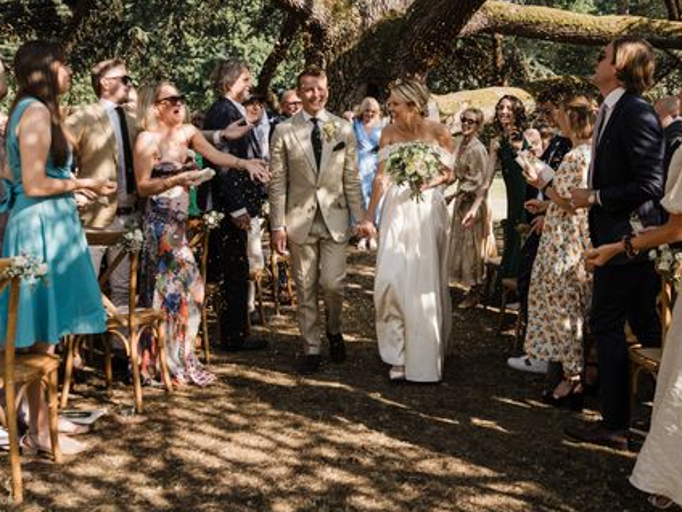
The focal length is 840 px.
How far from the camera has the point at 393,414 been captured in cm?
564

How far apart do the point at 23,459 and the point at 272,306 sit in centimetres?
471

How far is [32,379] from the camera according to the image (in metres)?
4.31

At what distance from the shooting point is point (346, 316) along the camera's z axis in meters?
8.49

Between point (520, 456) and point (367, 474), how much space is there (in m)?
0.95

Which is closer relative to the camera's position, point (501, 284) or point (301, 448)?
point (301, 448)

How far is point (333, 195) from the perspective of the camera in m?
6.50

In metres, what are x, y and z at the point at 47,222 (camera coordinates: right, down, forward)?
(-1.58, -0.18, 4.57)

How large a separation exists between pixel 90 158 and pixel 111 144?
178 millimetres

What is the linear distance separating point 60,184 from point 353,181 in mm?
2604

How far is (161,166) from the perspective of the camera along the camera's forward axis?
5.89m

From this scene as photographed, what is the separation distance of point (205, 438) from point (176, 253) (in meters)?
1.55

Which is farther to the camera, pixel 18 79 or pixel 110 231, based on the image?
pixel 110 231

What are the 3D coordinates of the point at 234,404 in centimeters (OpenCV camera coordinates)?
(-72, 100, 577)

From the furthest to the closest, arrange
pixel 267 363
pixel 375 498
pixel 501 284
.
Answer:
pixel 501 284 > pixel 267 363 > pixel 375 498

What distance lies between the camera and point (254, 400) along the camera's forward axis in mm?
5876

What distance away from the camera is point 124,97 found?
616 centimetres

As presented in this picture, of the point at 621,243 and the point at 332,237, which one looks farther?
the point at 332,237

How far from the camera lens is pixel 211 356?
7033 millimetres

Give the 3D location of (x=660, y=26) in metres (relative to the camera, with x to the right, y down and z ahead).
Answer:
(4.13, -2.96, 10.58)

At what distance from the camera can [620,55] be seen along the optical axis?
15.2 feet

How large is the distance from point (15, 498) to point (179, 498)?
0.79 m

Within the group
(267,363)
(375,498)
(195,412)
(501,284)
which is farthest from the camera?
(501,284)
